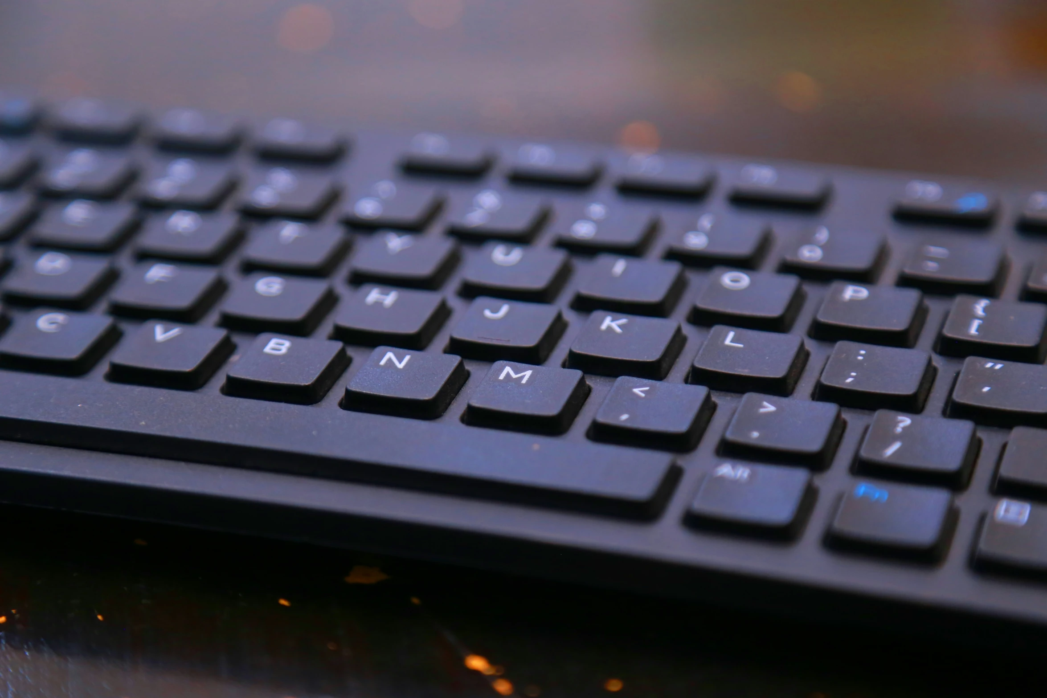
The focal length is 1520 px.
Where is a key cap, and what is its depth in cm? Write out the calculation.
Pixel: (753, 499)
Opposite edges: (691, 501), (814, 499)
Size in pixels = sqrt((814 - 691)^2 + (501 - 499)^2) = 123 px
Physical size ≈ 1.6 cm
Depth = focal length * physical size / size in pixels = 1520 * 1.6 / 123 = 19.8 cm
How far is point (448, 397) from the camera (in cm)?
21.5
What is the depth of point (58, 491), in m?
0.212
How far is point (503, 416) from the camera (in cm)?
20.9
